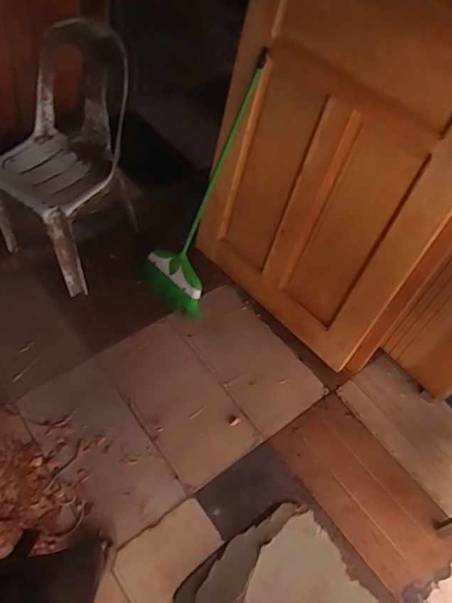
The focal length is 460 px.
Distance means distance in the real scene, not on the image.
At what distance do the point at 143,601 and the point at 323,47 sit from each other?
157.9 cm

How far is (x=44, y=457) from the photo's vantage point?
1.393m

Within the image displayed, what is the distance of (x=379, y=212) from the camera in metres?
1.364

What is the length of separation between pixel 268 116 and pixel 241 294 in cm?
64.8

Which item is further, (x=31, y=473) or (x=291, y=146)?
(x=291, y=146)

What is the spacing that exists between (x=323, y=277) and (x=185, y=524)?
0.898 meters

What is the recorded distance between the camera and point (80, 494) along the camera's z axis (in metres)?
1.344

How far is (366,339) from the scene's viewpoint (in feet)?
5.060

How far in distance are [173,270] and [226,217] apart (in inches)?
11.24

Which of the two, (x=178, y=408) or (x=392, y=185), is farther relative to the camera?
(x=178, y=408)

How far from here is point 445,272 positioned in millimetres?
1387

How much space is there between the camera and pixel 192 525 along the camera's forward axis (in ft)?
4.412

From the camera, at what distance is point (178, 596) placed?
508mm

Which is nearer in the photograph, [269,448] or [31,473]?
[31,473]

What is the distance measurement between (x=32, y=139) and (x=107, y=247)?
495 millimetres

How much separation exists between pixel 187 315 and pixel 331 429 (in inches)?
25.82

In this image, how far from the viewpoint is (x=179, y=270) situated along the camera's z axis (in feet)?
5.657

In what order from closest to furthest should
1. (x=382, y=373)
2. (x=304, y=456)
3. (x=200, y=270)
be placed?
(x=304, y=456)
(x=382, y=373)
(x=200, y=270)

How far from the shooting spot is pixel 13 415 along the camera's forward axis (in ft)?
4.737

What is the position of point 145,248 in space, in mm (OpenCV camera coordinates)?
(-349, -225, 2012)

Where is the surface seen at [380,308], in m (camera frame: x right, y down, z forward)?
(0.472, 0.025, 1.432)

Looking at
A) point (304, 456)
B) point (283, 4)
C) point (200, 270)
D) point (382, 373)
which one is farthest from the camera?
point (200, 270)

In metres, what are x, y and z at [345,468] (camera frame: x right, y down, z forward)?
(0.389, 0.545, 1.485)
